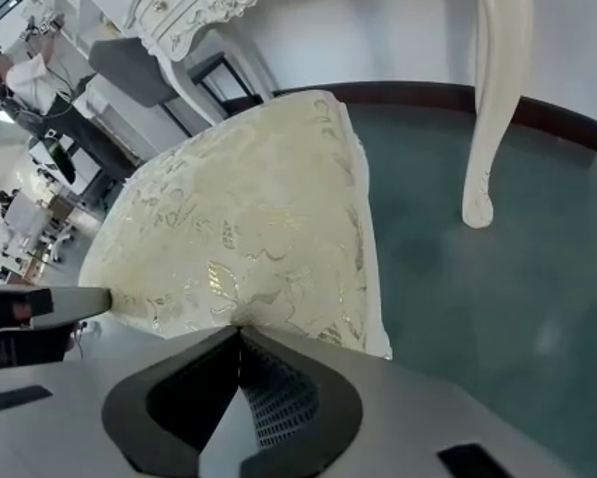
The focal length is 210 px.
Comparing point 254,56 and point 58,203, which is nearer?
point 254,56

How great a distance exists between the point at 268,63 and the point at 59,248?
3.189m

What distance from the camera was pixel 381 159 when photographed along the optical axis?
67.2cm

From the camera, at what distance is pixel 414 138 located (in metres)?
0.656

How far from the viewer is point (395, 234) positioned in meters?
0.561

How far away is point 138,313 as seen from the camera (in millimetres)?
129

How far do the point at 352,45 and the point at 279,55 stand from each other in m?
0.346

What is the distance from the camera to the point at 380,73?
667mm

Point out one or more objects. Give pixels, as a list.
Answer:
- stool [250, 226]

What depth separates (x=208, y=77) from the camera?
3.373 ft

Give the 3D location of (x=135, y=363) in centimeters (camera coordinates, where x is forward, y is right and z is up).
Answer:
(5.8, -5.7, -4.9)

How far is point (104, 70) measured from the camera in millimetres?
530

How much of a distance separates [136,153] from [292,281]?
2093mm

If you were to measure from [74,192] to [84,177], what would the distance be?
0.857ft

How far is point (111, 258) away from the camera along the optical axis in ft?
0.538

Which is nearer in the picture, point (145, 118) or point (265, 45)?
point (265, 45)

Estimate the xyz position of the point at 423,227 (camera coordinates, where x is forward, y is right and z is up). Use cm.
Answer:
(53.9, 32.6, 2.4)

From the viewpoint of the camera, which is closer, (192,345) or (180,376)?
(180,376)
